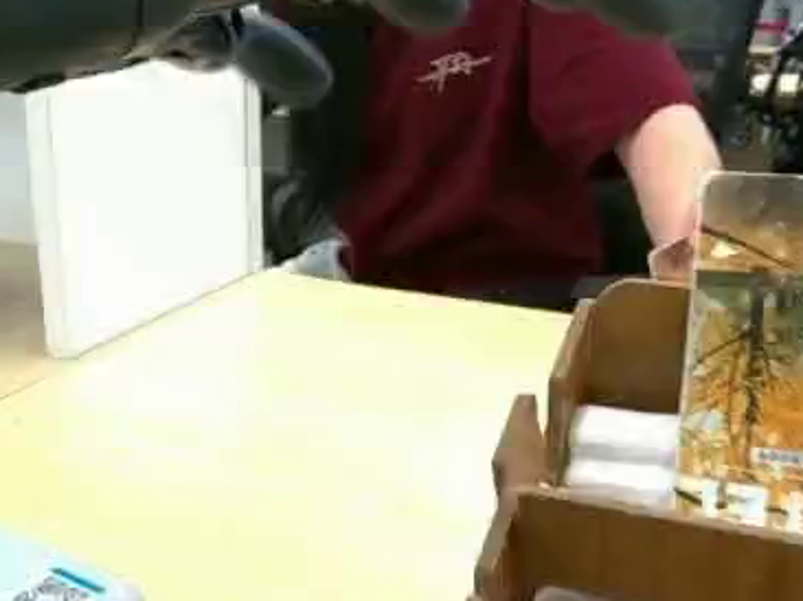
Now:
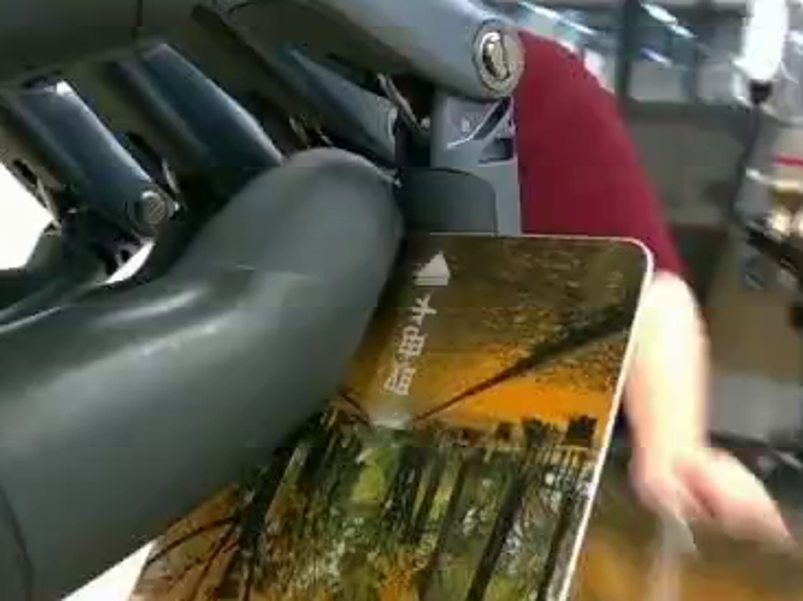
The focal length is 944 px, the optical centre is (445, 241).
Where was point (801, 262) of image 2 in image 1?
[782, 117]
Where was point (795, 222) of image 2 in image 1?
[775, 79]
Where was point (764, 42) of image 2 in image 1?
out of view
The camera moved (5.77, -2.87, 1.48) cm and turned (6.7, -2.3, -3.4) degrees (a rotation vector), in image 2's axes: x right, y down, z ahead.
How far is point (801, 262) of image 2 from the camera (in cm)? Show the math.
In image 1: (782, 117)
Lens distortion: small
Corrected for the turn = (782, 117) rotated by (-6.7, 2.3, 3.4) degrees = (826, 248)
Disparity in x = 826 - 801 = 25 px
Pixels from centre = 826 - 445 = 381 px
Depth = (focal length * move right - pixels from centre * move ahead) / disparity = (944 * 5.77 - 381 * 1.48) / 25 = (5446.88 - 563.88) / 25 = 4883 / 25 = 195.3 cm
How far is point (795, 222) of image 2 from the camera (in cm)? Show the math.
In image 1: (775, 79)
Lens distortion: small
Corrected for the turn = (775, 79) rotated by (-6.7, 2.3, 3.4) degrees = (820, 210)
Disparity in x = 820 - 795 = 25 px
Pixels from centre = 820 - 445 = 375 px
Depth = (focal length * move right - pixels from centre * move ahead) / disparity = (944 * 5.77 - 375 * 1.48) / 25 = (5446.88 - 555) / 25 = 4891.88 / 25 = 195.7 cm
